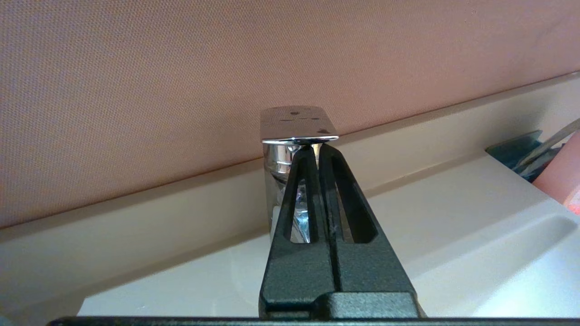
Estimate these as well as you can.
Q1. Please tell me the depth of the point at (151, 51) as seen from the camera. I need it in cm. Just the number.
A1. 18.8

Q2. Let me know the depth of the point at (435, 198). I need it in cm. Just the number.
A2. 35.1

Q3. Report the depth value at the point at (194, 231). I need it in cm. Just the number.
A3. 28.7

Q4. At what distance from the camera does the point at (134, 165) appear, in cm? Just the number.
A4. 23.1

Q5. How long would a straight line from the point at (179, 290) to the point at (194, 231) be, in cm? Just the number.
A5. 5.8

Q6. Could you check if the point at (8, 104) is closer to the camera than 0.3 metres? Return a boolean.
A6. true

